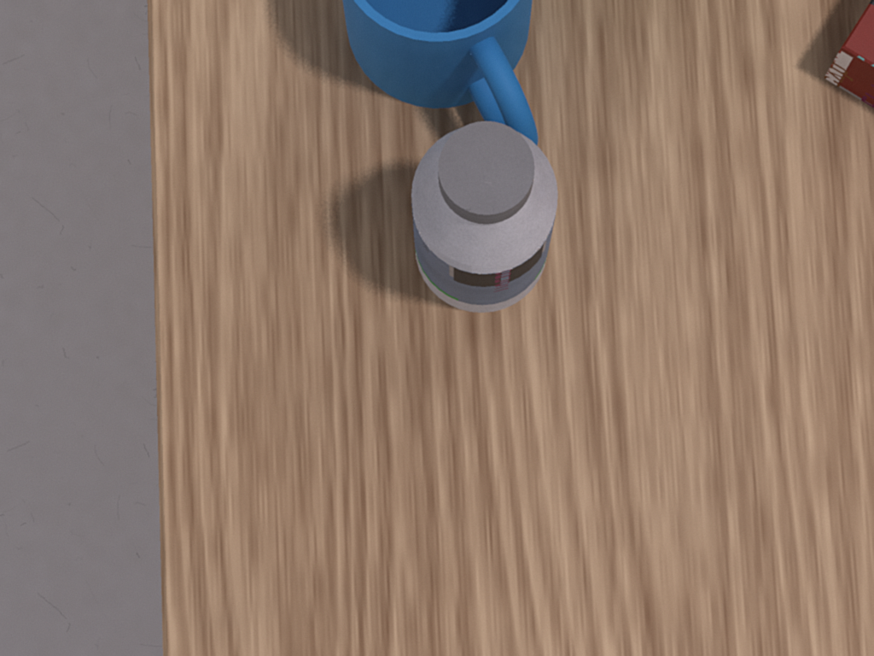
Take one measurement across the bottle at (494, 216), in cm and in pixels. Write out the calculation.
Actual size ≈ 4.6 cm
Edge pixels: (413, 216), (554, 216)
Size in the image = 554 − 413 = 141 px
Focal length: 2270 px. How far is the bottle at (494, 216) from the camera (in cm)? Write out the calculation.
Depth = focal length × actual size ÷ size in the image = 2270 × 4.6 ÷ 141 = 74.1 cm
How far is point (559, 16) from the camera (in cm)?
83.6
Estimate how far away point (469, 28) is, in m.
0.751
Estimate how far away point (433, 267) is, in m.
0.773
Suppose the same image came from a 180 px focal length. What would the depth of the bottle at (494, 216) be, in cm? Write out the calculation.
Depth = focal length × actual size ÷ size in the image = 180 × 4.6 ÷ 141 = 5.9 cm
